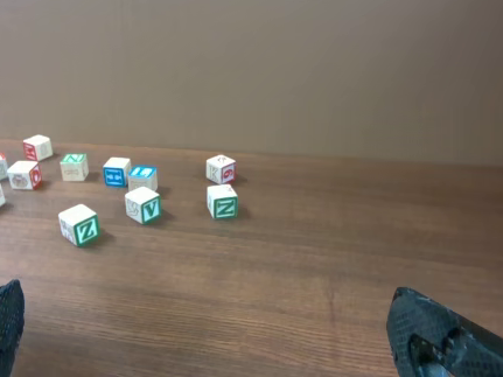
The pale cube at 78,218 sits 0.340 m from the gripper's fingertips.
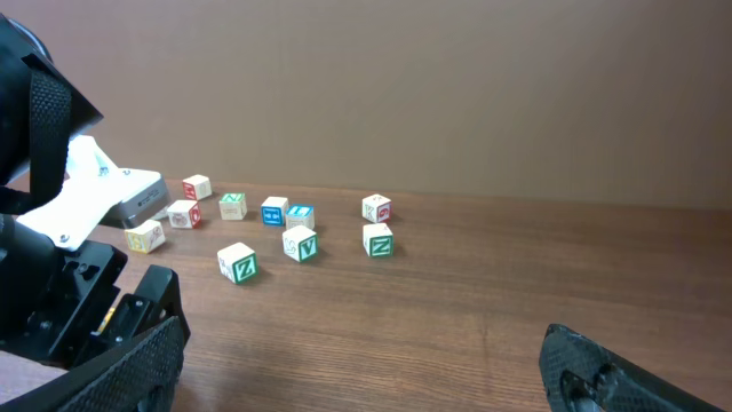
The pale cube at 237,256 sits 0.340 m from the gripper's fingertips.
